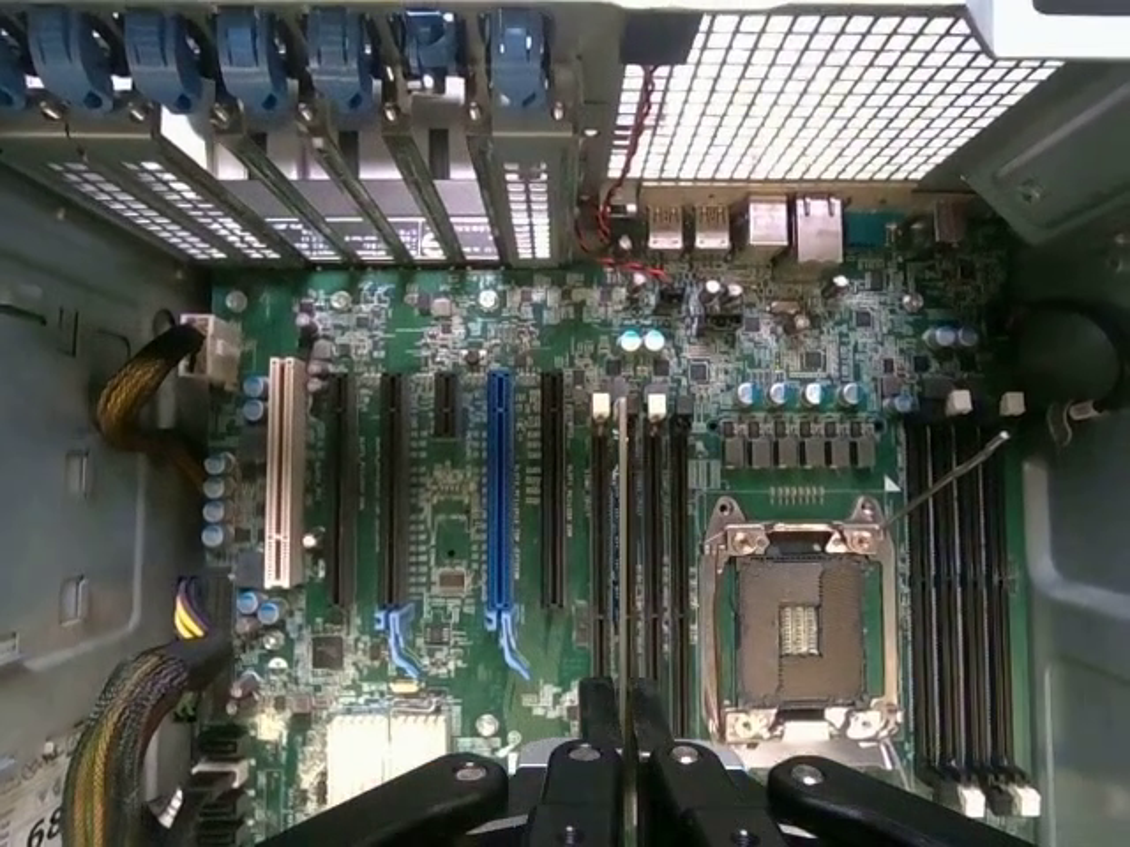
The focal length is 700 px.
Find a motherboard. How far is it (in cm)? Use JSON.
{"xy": [497, 486], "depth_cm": 26.6}
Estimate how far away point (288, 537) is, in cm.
25.5
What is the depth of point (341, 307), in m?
0.28
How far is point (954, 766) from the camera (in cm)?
26.4
